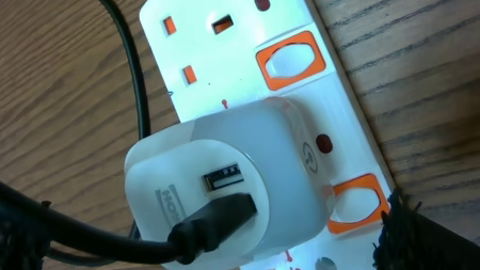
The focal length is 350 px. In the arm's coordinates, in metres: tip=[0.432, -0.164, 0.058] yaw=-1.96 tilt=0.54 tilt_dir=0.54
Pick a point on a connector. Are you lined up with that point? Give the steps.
Connector: at (203, 231)
Spot straight below the gripper: (216, 222)
Error right in the picture: about 0.003 m
Error up in the picture: about 0.004 m
Picture right, in the arm's axes = (cos(yaw), sin(yaw)) = (cos(-1.96), sin(-1.96)) = (-0.379, -0.925)
Picture up, in the arm's axes = (-sin(yaw), cos(yaw)) = (0.925, -0.379)
Move = error right * picture right + error up * picture up = 0.003 * (-0.379, -0.925) + 0.004 * (0.925, -0.379) = (0.003, -0.004) m
New position = tip + move = (0.432, -0.164) + (0.003, -0.004) = (0.435, -0.168) m
Distance to move = sqrt(0.003^2 + (-0.004)^2) = 0.005 m
Lined up (within 0.02 m)? 0.005 < 0.02, so yes
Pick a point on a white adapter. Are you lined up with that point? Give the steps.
White adapter: at (238, 151)
Spot straight below the gripper: (216, 222)
Error right in the picture: about 0.003 m
Error up in the picture: about 0.019 m
Picture right, in the arm's axes = (cos(yaw), sin(yaw)) = (cos(-1.96), sin(-1.96)) = (-0.379, -0.925)
Picture up, in the arm's axes = (-sin(yaw), cos(yaw)) = (0.925, -0.379)
Move = error right * picture right + error up * picture up = 0.003 * (-0.379, -0.925) + 0.019 * (0.925, -0.379) = (0.016, -0.010) m
New position = tip + move = (0.432, -0.164) + (0.016, -0.010) = (0.448, -0.174) m
Distance to move = sqrt(0.016^2 + (-0.010)^2) = 0.019 m
Lined up (within 0.02 m)? 0.019 < 0.02, so yes
